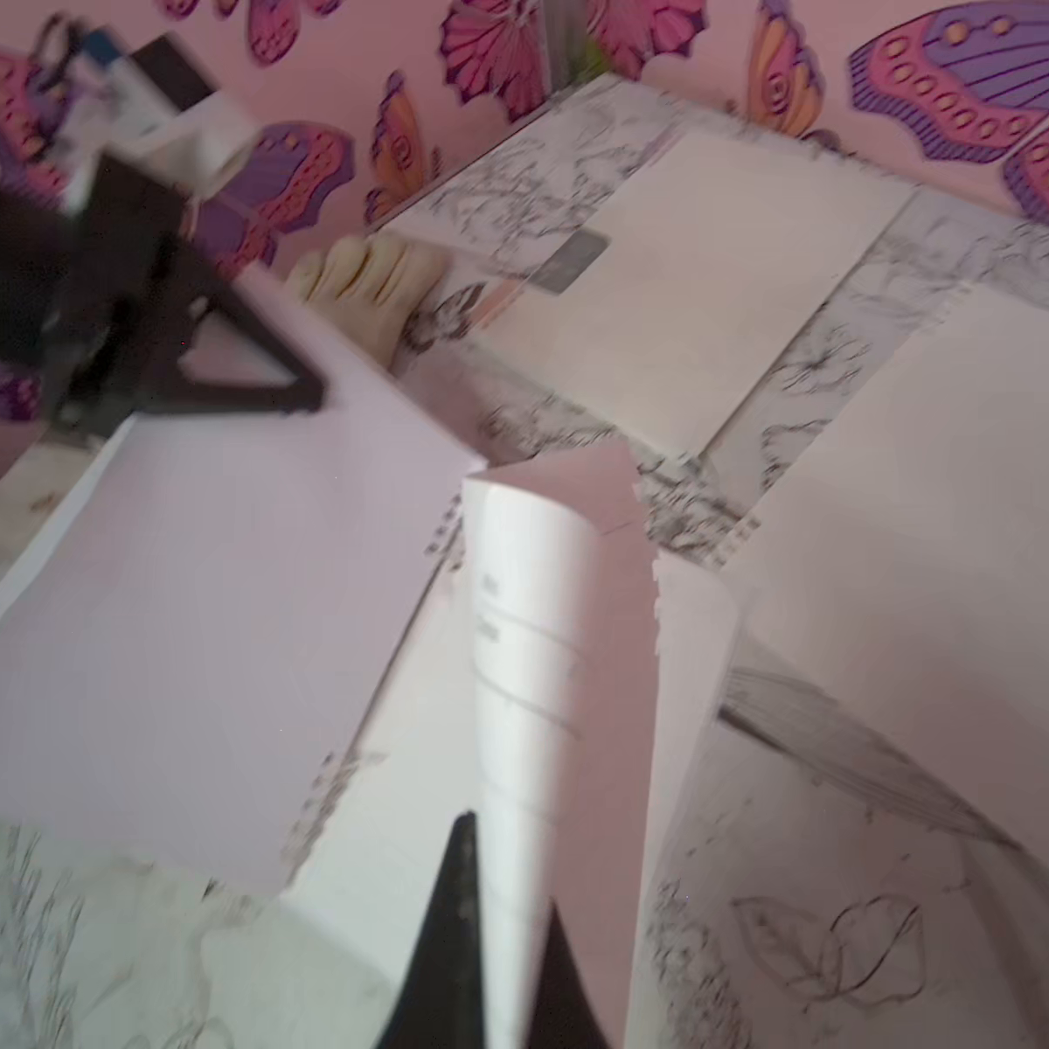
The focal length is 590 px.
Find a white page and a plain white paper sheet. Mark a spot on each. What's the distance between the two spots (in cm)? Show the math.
White page: pixel (1024, 555), depth ≈ 27.5 cm
Plain white paper sheet: pixel (138, 705), depth ≈ 23.2 cm
Difference in the image plane ≈ 39.2 cm
Depth difference = 27.5 − 23.2 = 4.3 cm
Straight-line distance = √(difference in the image plane² + depth difference²) = √(39.2² + 4.3²) = 39.4 cm
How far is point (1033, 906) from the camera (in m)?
0.216
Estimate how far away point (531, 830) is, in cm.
8.7
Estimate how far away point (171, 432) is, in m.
0.234
